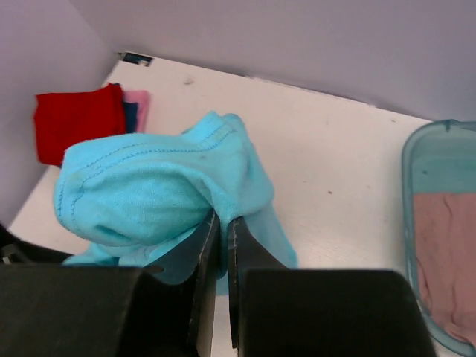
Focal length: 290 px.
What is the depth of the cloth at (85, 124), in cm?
62.9
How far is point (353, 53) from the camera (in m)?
0.532
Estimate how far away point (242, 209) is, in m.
0.134
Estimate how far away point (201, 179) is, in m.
0.133
